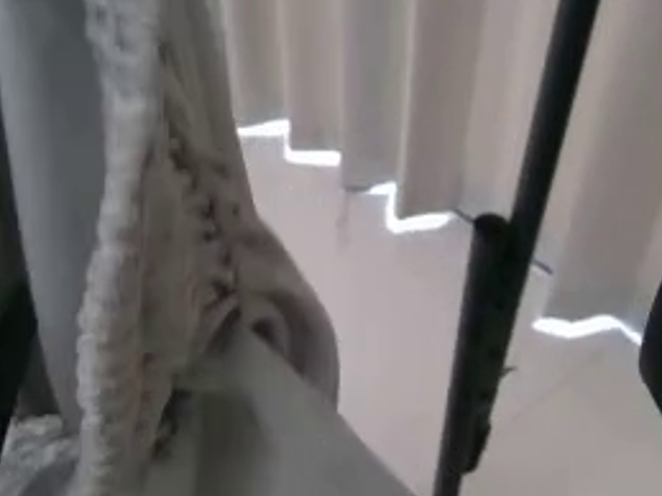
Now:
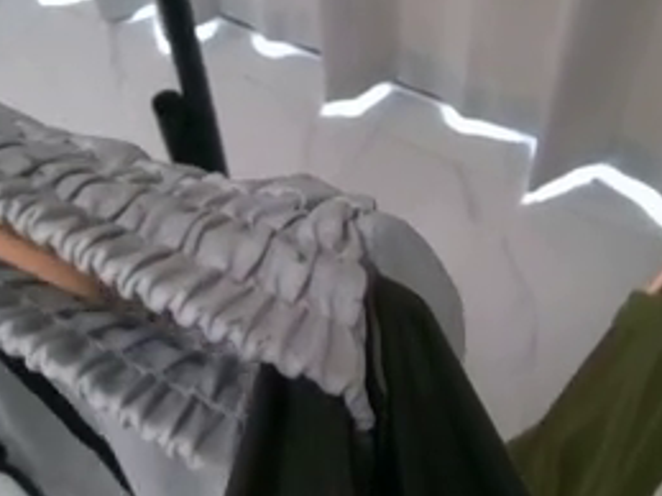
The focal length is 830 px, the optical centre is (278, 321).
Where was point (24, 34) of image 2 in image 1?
[264, 178]
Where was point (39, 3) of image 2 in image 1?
[285, 158]
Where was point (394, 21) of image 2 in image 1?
[643, 258]
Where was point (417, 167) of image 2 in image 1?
[632, 410]
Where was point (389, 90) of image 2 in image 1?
[615, 326]
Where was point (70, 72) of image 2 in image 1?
[297, 223]
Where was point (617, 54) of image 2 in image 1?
out of view
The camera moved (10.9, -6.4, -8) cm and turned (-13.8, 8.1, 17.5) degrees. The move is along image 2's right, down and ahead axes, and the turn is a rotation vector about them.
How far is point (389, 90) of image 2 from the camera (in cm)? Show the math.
Same point in image 1: (615, 326)
Lens distortion: small
Corrected for the turn = (615, 326) rotated by (13.8, -8.1, -17.5) degrees = (453, 45)
Parallax in x = 453 - 389 = 64 px
Pixels from centre = 453 - 278 = 175 px
Depth = (focal length * move right - pixels from centre * move ahead) / parallax = (830 * 10.9 - 175 * (-8)) / 64 = (9047 - (-1400)) / 64 = 10447 / 64 = 163.2 cm
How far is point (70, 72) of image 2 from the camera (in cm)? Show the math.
Same point in image 1: (297, 223)
Lens distortion: small
Corrected for the turn = (297, 223) rotated by (13.8, -8.1, -17.5) degrees = (113, 28)
Parallax in y = 28 - 72 = -44 px
Pixels from centre = 28 - 321 = -293 px
Depth = (focal length * move down - pixels from centre * move ahead) / parallax = (830 * (-6.4) - (-293) * (-8)) / (-44) = (-5312 - 2344) / (-44) = -7656 / (-44) = 174.0 cm
